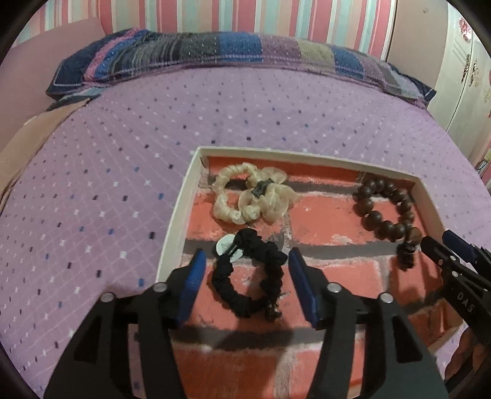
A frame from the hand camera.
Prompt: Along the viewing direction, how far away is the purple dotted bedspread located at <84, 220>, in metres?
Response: 0.173 m

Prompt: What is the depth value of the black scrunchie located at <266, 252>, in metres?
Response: 0.150 m

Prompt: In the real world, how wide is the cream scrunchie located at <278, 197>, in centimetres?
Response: 7.7 cm

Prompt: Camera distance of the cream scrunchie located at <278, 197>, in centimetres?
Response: 17.7 cm

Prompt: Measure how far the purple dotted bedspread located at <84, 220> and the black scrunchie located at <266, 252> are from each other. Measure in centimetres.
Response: 22.2 cm

